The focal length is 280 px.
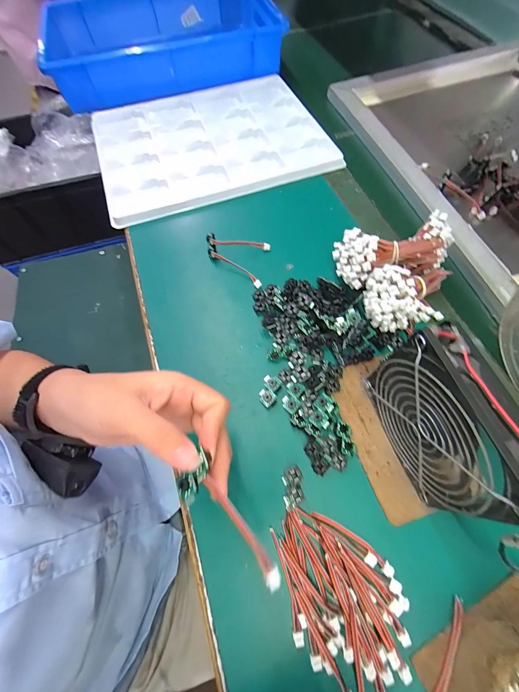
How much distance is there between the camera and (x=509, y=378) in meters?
0.290

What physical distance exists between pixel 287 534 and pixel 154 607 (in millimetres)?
242

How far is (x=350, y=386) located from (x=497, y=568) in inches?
7.05

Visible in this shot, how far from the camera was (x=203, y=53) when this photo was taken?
1.644 feet

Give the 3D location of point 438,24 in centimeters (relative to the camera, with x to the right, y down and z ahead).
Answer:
(39.7, -71.5, 61.6)

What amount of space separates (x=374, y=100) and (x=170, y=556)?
82.5 centimetres

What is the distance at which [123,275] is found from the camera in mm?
737

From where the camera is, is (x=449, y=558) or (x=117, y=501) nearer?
(x=449, y=558)

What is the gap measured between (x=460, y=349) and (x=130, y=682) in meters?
0.511

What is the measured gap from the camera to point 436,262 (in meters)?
0.324

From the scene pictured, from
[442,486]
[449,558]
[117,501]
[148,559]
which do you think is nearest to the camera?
[442,486]

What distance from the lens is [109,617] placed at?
11.66 inches

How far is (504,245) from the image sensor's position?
1.410 feet

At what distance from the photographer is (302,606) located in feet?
0.699

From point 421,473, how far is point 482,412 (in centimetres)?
9.3

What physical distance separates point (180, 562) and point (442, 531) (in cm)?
32.0

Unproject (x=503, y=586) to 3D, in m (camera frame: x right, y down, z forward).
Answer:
(0.193, 0.191, 0.220)

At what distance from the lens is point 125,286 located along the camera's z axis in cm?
74.0

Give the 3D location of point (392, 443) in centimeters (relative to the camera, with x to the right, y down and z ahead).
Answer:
(12.4, 9.1, 25.9)

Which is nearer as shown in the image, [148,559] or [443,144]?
[148,559]

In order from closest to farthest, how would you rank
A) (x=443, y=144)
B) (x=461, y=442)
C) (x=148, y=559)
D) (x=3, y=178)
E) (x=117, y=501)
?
(x=461, y=442), (x=117, y=501), (x=148, y=559), (x=443, y=144), (x=3, y=178)

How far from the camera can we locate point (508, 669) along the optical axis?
17.2 cm

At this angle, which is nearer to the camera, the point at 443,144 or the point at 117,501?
the point at 117,501
